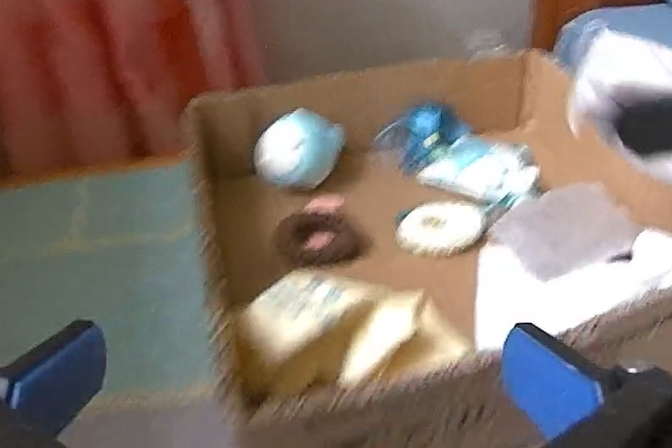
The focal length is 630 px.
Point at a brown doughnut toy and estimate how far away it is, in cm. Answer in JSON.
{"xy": [318, 237], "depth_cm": 35.9}
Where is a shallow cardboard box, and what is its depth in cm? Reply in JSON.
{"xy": [633, 322], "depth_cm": 22.0}
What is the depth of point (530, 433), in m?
0.25
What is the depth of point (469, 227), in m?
0.34
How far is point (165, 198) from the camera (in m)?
0.43
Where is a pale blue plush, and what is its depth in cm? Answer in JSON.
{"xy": [299, 145], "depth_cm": 38.2}
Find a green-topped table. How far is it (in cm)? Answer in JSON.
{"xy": [57, 279], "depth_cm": 36.2}
